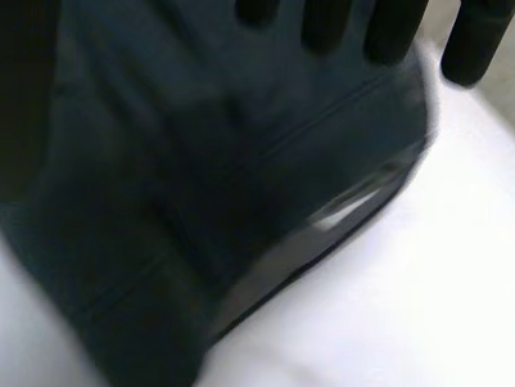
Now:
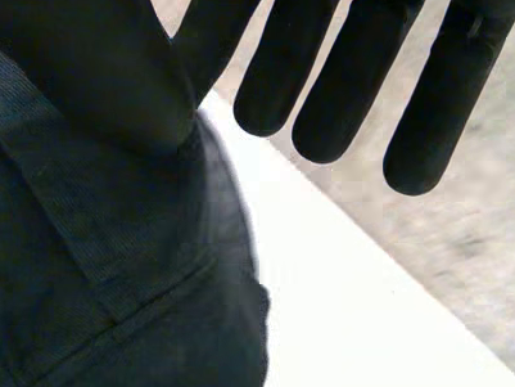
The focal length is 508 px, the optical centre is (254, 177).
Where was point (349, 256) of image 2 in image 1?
[484, 127]
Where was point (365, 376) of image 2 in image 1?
[495, 217]
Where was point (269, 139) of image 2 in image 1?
hidden
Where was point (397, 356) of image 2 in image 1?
out of view
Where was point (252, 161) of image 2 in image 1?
hidden
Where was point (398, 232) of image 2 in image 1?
out of view
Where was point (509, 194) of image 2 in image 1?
out of view
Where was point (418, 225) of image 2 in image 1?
out of view
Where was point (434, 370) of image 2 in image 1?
out of view
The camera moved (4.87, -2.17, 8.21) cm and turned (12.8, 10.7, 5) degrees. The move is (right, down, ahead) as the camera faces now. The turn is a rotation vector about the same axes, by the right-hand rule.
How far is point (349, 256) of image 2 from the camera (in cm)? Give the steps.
In image 1: (484, 127)
Lens distortion: small
Corrected for the turn = (484, 127) rotated by (-12.8, -10.7, -5) degrees = (377, 226)
Shift in y = 226 - 256 = -30 px
Pixels from centre = 226 - 177 = 49 px
Depth = (focal length * move down - pixels from centre * move ahead) / shift = (508 * (-2.17) - 49 * 8.21) / (-30) = (-1102.36 - 402.29) / (-30) = -1504.65 / (-30) = 50.2 cm
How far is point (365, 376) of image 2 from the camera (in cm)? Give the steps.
In image 1: (495, 217)
Lens distortion: small
Corrected for the turn = (495, 217) rotated by (-12.8, -10.7, -5) degrees = (401, 312)
Shift in y = 312 - 376 = -64 px
Pixels from centre = 312 - 177 = 135 px
Depth = (focal length * move down - pixels from centre * move ahead) / shift = (508 * (-2.17) - 135 * 8.21) / (-64) = (-1102.36 - 1108.35) / (-64) = -2210.71 / (-64) = 34.5 cm
